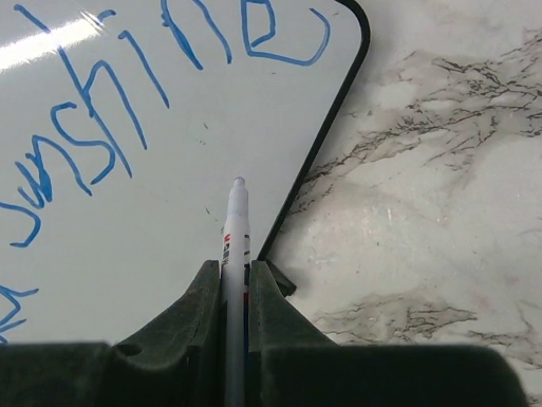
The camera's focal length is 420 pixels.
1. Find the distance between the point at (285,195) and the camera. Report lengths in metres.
0.287 metres
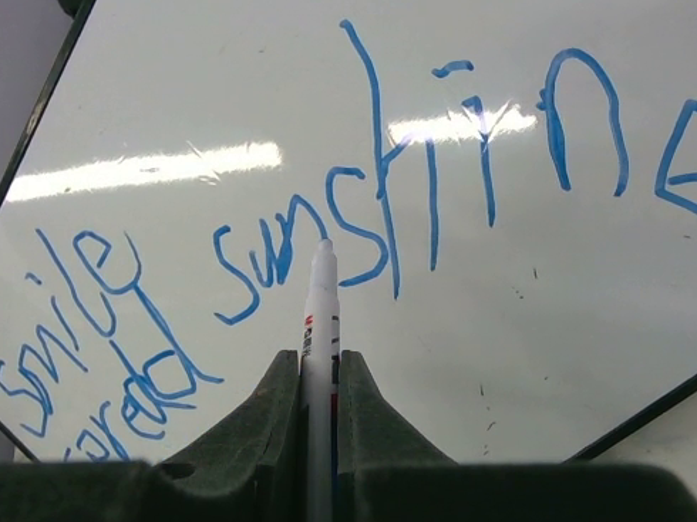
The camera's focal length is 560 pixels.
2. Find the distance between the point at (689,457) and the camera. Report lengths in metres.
0.232 metres
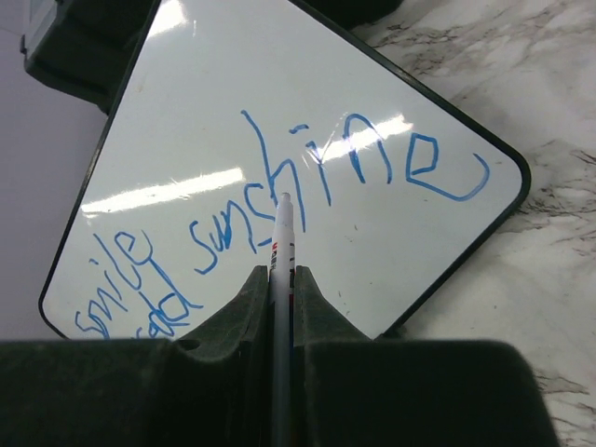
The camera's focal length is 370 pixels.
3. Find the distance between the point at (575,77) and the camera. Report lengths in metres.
0.246 metres
